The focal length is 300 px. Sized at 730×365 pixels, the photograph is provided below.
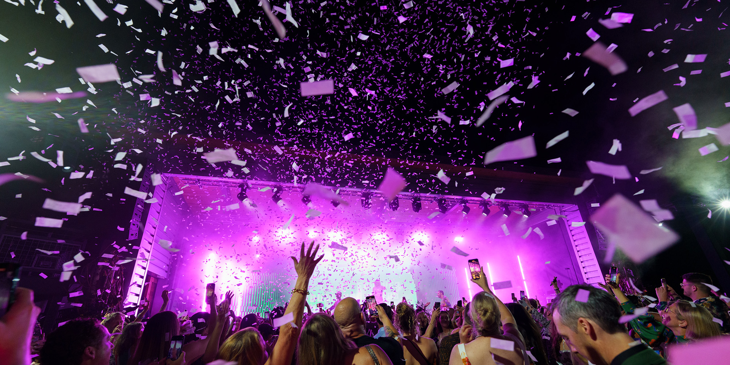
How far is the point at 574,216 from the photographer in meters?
10.8

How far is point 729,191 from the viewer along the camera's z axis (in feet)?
26.6

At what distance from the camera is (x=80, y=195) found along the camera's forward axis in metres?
6.00

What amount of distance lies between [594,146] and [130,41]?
11.9 metres

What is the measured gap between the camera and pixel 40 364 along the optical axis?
1.47 metres

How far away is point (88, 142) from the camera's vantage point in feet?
20.3

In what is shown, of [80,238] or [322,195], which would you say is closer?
[80,238]

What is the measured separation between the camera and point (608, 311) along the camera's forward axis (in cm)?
139

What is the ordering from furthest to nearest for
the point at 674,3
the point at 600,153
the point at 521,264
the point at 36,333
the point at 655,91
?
the point at 521,264 > the point at 600,153 > the point at 655,91 > the point at 674,3 > the point at 36,333

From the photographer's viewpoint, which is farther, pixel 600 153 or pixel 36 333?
pixel 600 153

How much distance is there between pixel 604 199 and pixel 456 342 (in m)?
10.6

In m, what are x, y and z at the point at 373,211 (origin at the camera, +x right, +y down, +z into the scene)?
(0.38, 1.25, 12.78)

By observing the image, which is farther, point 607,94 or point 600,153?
point 600,153

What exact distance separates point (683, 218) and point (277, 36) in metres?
12.2

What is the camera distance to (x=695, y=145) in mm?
8125

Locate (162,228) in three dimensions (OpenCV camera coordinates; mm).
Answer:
(-5846, 1334, 8594)

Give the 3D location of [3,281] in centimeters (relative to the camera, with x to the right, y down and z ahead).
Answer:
(-121, 33, 100)

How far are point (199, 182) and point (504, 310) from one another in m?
8.29

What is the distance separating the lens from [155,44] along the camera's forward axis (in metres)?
5.06

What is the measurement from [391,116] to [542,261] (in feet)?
33.7

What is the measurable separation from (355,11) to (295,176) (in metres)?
4.79

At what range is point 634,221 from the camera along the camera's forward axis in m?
9.91

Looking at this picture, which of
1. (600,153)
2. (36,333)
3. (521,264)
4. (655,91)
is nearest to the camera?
(36,333)
